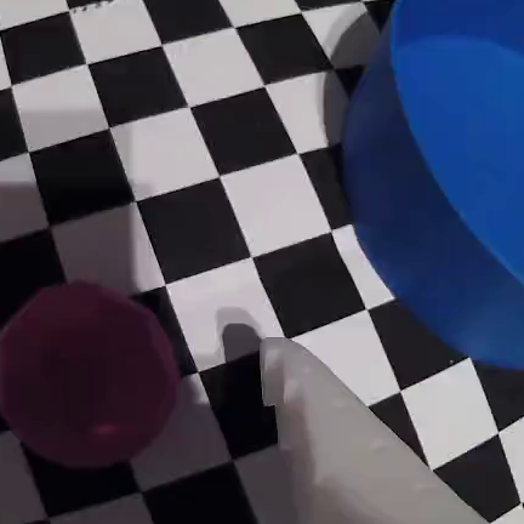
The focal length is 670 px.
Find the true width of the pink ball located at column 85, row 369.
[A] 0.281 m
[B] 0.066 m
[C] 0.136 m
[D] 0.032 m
[D]
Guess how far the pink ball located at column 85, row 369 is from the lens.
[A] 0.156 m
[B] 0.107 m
[B]
